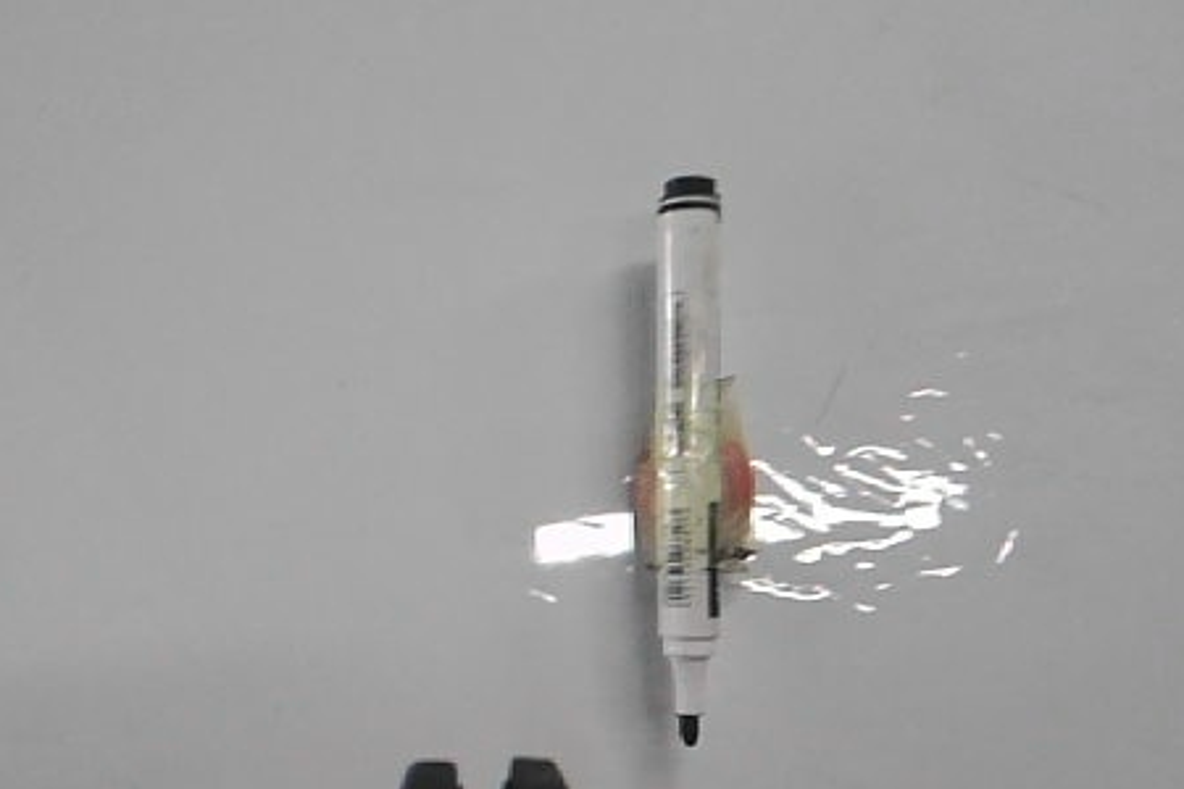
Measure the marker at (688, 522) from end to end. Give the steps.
True size ≈ 13.8 cm
Endpoints: (685, 177), (690, 745)
Size in pixels = √((690 − 685)² + (745 − 177)²) = 568 px
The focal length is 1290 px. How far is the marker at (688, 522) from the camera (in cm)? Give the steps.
Distance = focal length × true size / size in pixels = 1290 × 13.8 / 568 = 31.3 cm
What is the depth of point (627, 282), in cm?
34.0
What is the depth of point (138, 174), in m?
0.341
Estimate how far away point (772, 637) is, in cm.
33.3
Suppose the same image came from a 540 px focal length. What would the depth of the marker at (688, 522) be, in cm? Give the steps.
Distance = focal length × true size / size in pixels = 540 × 13.8 / 568 = 13.1 cm
